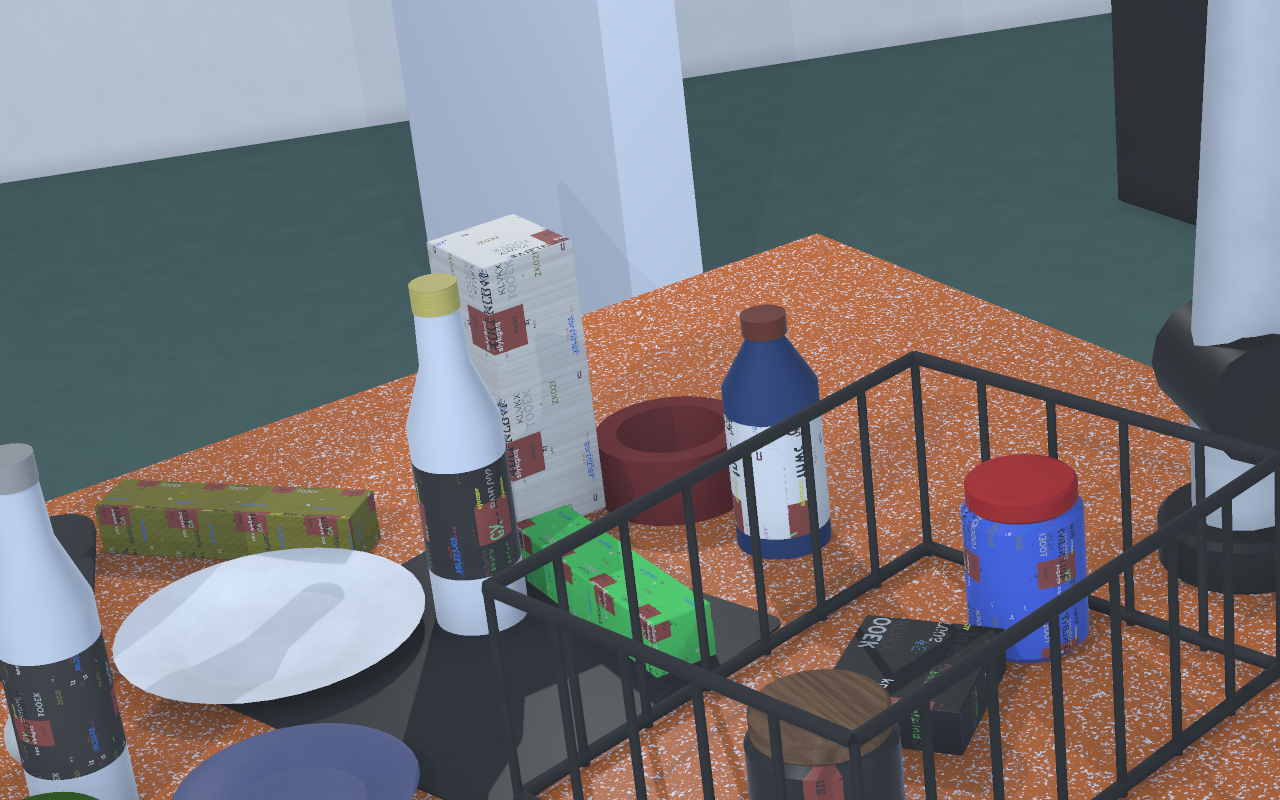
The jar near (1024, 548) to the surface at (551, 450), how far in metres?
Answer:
About 0.38 m
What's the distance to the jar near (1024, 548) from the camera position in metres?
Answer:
About 1.52 m
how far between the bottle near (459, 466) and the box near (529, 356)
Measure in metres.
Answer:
About 0.15 m
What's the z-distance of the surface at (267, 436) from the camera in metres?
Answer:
About 1.98 m
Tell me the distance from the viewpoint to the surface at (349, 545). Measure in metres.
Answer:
About 1.76 m
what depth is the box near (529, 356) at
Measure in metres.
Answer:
About 1.73 m
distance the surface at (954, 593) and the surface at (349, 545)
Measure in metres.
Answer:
About 0.41 m
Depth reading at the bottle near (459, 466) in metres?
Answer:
About 1.61 m
